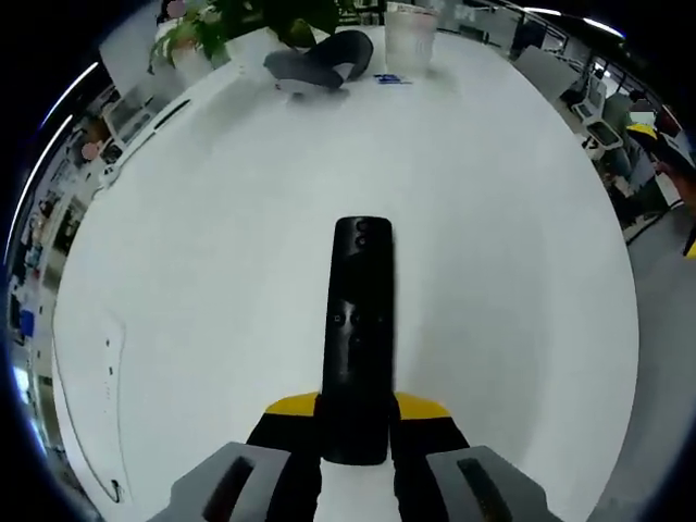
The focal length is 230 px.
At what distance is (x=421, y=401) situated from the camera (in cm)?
9.0

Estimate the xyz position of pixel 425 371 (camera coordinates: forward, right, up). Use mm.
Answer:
(129, 40, -57)

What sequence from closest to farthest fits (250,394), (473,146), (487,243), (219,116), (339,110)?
1. (250,394)
2. (487,243)
3. (473,146)
4. (339,110)
5. (219,116)

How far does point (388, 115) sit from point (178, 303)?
28.5 cm

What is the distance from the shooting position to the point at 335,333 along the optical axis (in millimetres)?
117

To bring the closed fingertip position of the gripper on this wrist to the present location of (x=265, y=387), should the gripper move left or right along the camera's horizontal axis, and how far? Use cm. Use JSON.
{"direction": "left", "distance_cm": 5.9}

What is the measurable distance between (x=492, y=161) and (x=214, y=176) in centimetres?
29.3

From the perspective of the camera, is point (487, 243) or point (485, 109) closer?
point (487, 243)

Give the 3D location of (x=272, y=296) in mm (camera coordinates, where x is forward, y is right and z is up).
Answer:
(149, -60, -12)

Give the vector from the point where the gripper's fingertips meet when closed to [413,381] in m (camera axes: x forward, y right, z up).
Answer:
(0.003, 0.035, -0.012)

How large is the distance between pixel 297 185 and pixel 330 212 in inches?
1.73

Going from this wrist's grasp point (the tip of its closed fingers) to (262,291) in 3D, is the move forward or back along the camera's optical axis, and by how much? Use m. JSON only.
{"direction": "forward", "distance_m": 0.026}

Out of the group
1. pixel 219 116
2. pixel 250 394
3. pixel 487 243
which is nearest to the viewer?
pixel 250 394

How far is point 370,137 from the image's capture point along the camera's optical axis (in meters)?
0.198

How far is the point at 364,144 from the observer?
0.194m

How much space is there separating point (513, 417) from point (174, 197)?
1.271ft

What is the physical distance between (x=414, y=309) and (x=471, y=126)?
23.3 centimetres

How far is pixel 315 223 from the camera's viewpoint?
0.544 feet

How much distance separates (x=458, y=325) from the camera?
0.137 metres

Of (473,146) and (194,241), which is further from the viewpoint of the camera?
(473,146)

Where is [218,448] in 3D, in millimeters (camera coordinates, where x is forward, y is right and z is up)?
(112, -106, -127)

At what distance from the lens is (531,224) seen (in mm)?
160

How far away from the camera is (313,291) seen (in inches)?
5.86

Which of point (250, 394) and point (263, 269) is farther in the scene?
point (263, 269)

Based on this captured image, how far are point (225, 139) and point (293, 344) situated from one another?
27.0 cm

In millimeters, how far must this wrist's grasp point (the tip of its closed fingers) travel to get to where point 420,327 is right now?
47

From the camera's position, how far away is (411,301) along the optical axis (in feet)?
0.472
